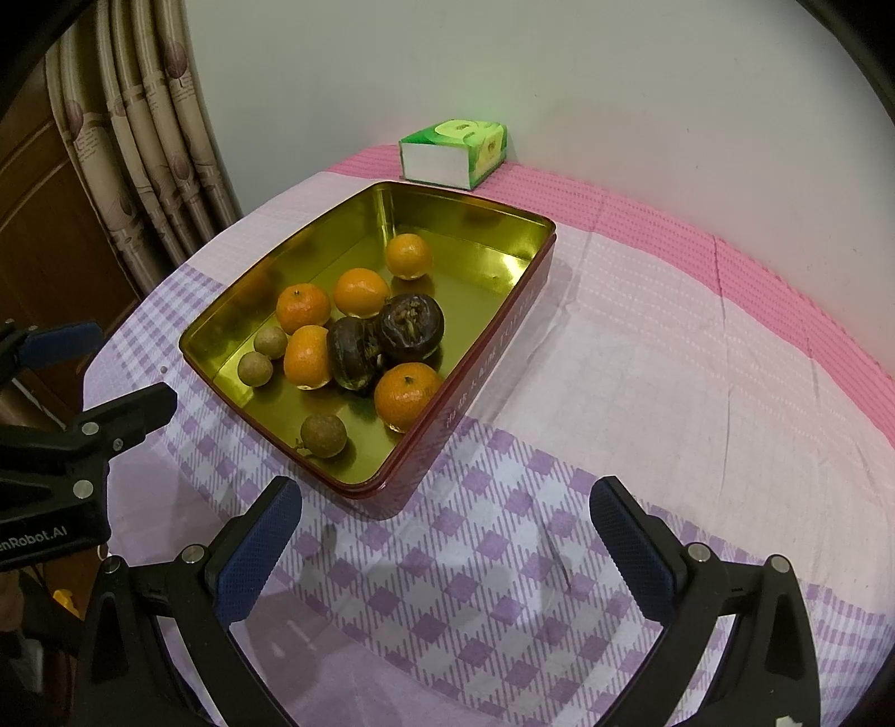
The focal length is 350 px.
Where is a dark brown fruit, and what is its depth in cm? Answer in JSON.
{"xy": [411, 319], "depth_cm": 17.9}
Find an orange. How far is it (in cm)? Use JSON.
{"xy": [405, 390], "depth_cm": 17.2}
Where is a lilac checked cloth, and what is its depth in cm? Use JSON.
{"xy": [492, 591], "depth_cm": 14.1}
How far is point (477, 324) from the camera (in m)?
0.24
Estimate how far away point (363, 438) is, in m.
0.19
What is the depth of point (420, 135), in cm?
34.4
